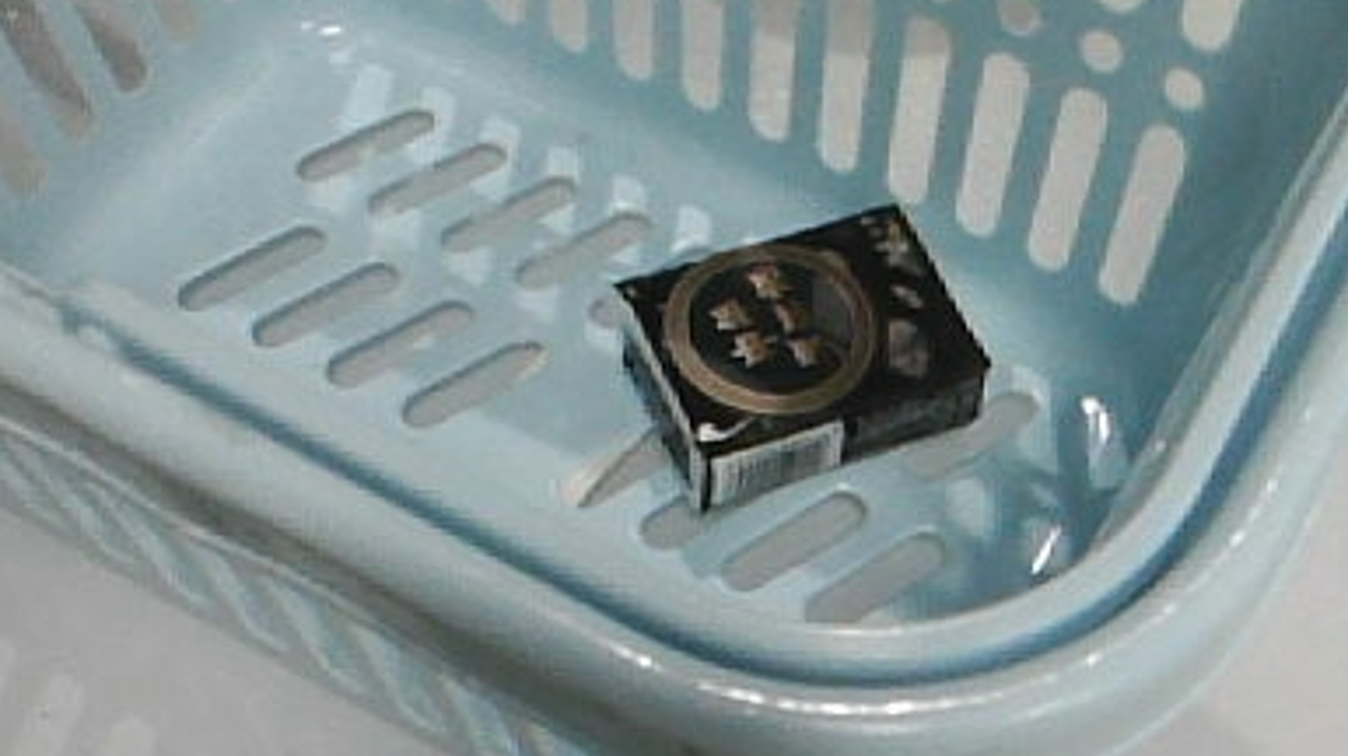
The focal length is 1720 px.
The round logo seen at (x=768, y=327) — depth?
I'd say 0.400 m.
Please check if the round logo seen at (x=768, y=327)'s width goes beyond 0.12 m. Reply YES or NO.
NO.
